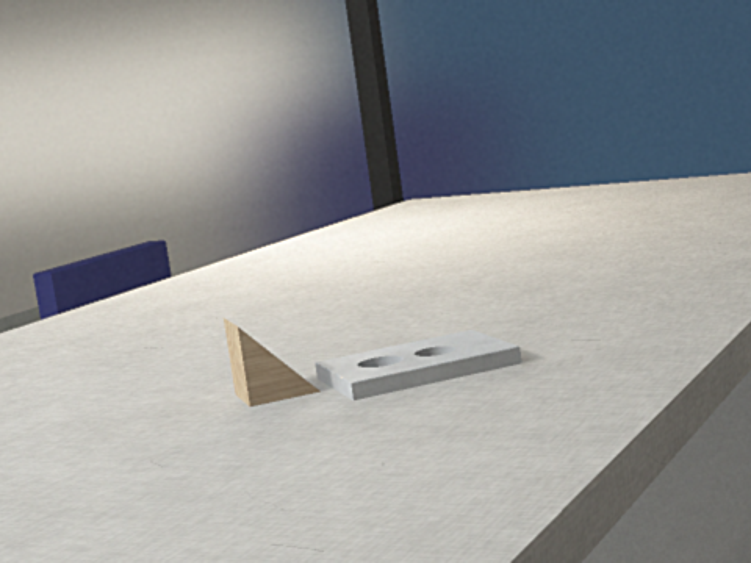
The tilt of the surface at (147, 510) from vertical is 90 degrees.
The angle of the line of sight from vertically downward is 81 degrees.
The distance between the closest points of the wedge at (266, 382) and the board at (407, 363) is 0.8 cm.
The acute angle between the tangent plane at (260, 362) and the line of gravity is 0 degrees.
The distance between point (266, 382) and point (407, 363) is 8.9 cm.
